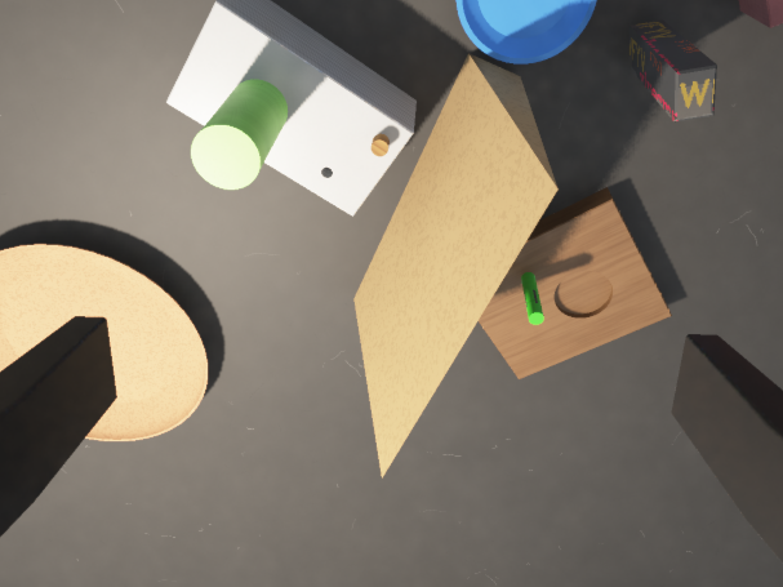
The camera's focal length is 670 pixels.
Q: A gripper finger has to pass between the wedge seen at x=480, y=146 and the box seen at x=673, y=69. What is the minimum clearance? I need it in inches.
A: 1.7 in
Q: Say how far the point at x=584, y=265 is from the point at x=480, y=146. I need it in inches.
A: 3.9 in
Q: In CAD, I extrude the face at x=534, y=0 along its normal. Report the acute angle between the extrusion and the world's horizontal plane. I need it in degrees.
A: 90 deg
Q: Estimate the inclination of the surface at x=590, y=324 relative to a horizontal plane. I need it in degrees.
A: 1 deg
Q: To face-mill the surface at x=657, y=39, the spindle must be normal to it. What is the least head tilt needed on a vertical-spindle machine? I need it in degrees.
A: 90 deg
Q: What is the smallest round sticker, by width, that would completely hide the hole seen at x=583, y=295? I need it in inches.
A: 1.1 in
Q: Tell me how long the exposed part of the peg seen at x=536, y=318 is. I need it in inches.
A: 1.3 in
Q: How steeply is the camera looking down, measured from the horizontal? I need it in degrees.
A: 55 deg
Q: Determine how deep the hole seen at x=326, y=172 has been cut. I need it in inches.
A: 0.3 in
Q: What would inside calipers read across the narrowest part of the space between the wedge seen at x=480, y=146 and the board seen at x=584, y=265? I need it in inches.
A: 0.5 in
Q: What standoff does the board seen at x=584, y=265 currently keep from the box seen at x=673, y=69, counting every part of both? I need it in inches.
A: 2.1 in
